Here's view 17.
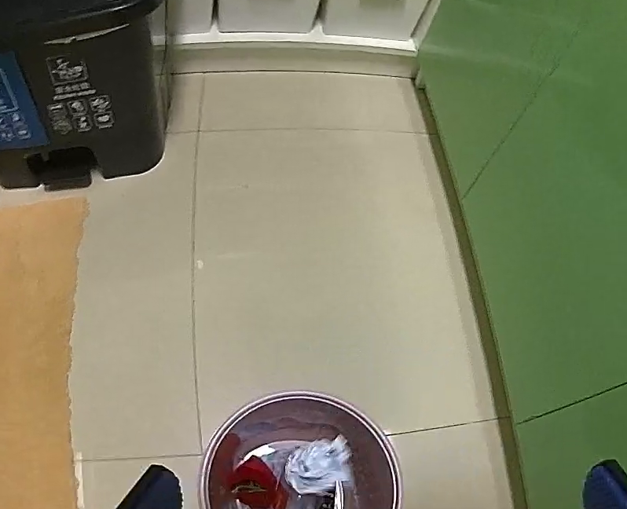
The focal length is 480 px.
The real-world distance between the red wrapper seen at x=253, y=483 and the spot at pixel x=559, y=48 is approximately 68.4cm.
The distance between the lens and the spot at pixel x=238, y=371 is 69.5cm.
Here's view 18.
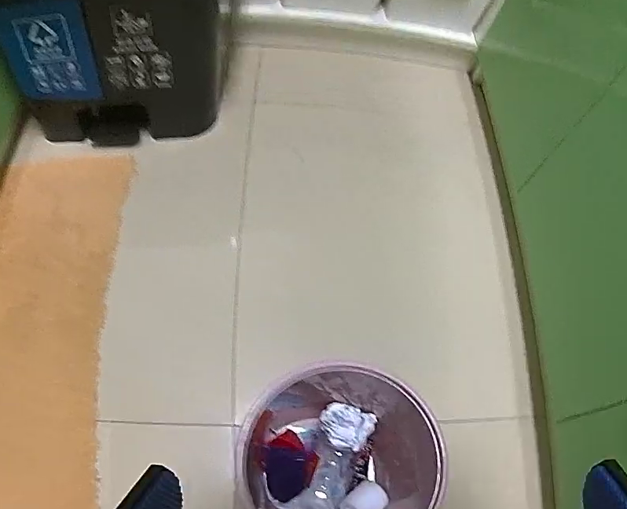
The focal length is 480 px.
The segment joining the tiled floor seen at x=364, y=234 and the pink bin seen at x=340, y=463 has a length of 37.2cm.
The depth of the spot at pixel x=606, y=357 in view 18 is 51.4cm.
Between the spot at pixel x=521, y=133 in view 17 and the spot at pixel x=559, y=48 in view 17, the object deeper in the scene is the spot at pixel x=521, y=133 in view 17.
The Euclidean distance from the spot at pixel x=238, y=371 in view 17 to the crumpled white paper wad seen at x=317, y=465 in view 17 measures 19.2cm.
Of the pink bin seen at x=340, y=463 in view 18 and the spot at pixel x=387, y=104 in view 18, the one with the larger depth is the spot at pixel x=387, y=104 in view 18.
